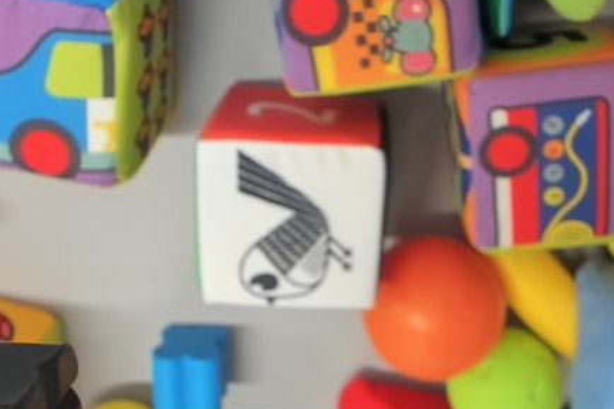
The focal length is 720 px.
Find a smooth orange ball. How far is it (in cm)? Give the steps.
Pixel: (437, 317)
Edges: (414, 376), (461, 244)
Size in the image = √((461 − 414)² + (376 − 244)²) = 140 px
Physical size ≈ 6.8 cm
Depth = focal length × physical size / size in the image = 720 × 6.8 / 140 = 35.0 cm
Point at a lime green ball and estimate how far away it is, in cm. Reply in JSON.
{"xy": [506, 401], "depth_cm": 36.5}
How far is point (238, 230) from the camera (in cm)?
30.5
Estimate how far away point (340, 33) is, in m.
0.27
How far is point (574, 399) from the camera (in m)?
0.35
